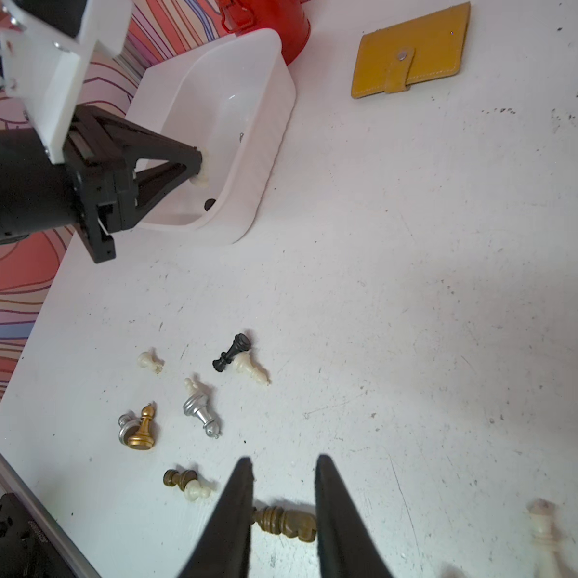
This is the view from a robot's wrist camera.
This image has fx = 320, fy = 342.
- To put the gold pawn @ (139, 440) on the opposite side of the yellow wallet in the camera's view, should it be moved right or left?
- Right
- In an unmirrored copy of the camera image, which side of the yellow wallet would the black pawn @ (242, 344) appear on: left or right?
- Left
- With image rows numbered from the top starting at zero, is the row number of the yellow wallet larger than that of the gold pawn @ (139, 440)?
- No
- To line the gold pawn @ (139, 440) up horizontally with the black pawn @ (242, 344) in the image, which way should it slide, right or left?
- Right
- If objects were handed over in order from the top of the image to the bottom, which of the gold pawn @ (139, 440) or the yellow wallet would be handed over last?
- The gold pawn
